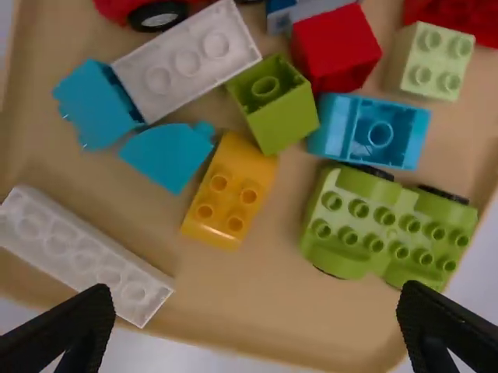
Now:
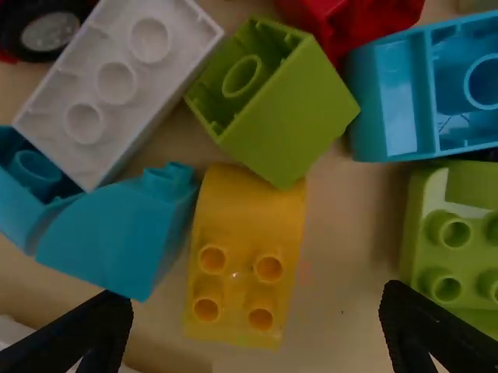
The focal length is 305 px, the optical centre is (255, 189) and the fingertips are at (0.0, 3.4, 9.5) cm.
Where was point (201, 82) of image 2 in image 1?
[239, 80]
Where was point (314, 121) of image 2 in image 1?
[295, 124]
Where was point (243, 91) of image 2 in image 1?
[265, 95]
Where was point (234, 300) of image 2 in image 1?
[222, 210]
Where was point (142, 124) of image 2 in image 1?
[197, 94]
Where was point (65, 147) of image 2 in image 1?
[141, 90]
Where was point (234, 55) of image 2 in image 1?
[263, 72]
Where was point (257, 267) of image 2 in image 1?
[242, 194]
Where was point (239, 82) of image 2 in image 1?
[262, 89]
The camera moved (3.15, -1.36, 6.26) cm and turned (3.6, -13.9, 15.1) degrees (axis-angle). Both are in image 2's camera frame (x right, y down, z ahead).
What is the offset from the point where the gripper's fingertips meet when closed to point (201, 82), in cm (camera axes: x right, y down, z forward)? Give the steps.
Same point in image 1: (239, 80)
Lens distortion: small
Corrected for the turn = (239, 80) rotated by (-3.6, 13.9, -15.1) degrees = (287, 99)
Shift in x = 287 - 201 = 86 px
Pixels from centre = 287 - 255 = 32 px
Depth = (focal length * move right - pixels from centre * move ahead) / shift = (305 * 3.15 - 32 * 6.26) / 86 = (960.75 - 200.32) / 86 = 760.43 / 86 = 8.8 cm
Right of the camera = (x - centre x) * depth / focal length = (201 - 255) * 8.8 / 305 = -1.6 cm
Down from the camera = (y - centre y) * depth / focal length = (82 - 189) * 8.8 / 305 = -3.1 cm
From the fingertips = (right, down, depth) - fingertips = (-1.6, -3.1, 8.8) - (0.0, 3.4, 9.5) = (-1.6, -6.5, -0.7) cm
Between the fingers? no
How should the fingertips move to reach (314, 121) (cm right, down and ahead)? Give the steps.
Same point in image 1: (295, 124)
Lens distortion: small
Corrected for the turn = (295, 124) rotated by (-3.6, 13.9, -15.1) degrees = (355, 122)
Shift in x = 355 - 314 = 41 px
Pixels from centre = 355 - 255 = 100 px
Depth = (focal length * move right - pixels from centre * move ahead) / shift = (305 * 3.15 - 100 * 6.26) / 41 = (960.75 - 626) / 41 = 334.75 / 41 = 8.2 cm
Right of the camera = (x - centre x) * depth / focal length = (314 - 255) * 8.2 / 305 = 1.6 cm
Down from the camera = (y - centre y) * depth / focal length = (121 - 189) * 8.2 / 305 = -1.8 cm
From the fingertips = (right, down, depth) - fingertips = (1.6, -1.8, 8.2) - (0.0, 3.4, 9.5) = (1.6, -5.2, -1.3) cm
Between the fingers? no
